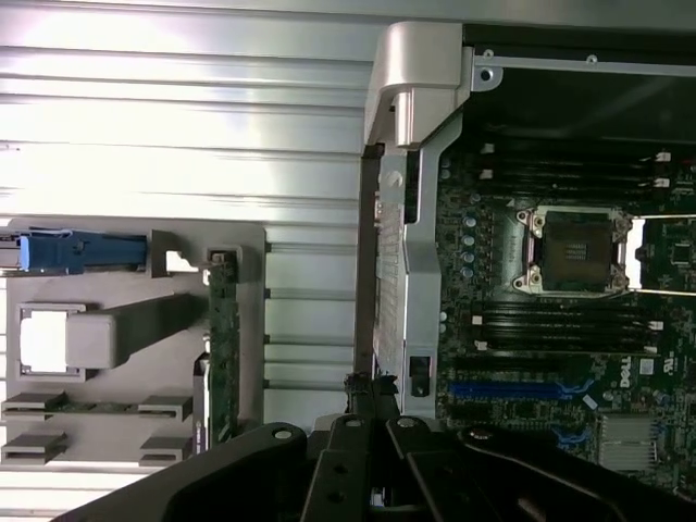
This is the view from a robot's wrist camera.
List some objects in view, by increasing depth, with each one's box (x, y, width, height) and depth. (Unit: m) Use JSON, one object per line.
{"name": "gray plastic part", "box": [364, 22, 105, 127], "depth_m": 0.201}
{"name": "gray plastic part", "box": [66, 294, 138, 76], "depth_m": 0.223}
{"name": "blue plastic part", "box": [18, 229, 130, 45], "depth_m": 0.227}
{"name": "green computer motherboard", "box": [206, 253, 34, 194], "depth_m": 0.310}
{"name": "gray plastic part", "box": [1, 391, 66, 31], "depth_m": 0.338}
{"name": "gray plastic part", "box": [1, 432, 66, 33], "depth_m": 0.339}
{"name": "gray plastic part", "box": [138, 396, 54, 26], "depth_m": 0.341}
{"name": "gray plastic part", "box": [138, 436, 54, 31], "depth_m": 0.342}
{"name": "gray plastic part", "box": [14, 302, 82, 82], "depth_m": 0.349}
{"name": "blue plastic part", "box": [551, 427, 41, 20], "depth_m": 0.351}
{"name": "green computer motherboard", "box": [436, 137, 260, 361], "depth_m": 0.353}
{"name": "blue plastic part", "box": [449, 380, 144, 20], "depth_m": 0.354}
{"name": "gray plastic part", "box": [7, 216, 259, 247], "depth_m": 0.364}

